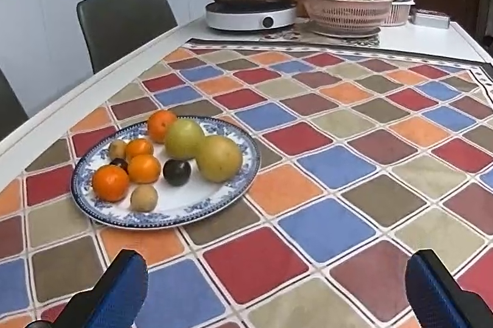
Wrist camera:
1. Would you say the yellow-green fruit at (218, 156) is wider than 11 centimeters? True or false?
False
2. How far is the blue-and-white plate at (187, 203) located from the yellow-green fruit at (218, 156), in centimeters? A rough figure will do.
6
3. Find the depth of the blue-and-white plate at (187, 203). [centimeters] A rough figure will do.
36
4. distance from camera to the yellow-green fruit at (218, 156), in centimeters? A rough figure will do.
38
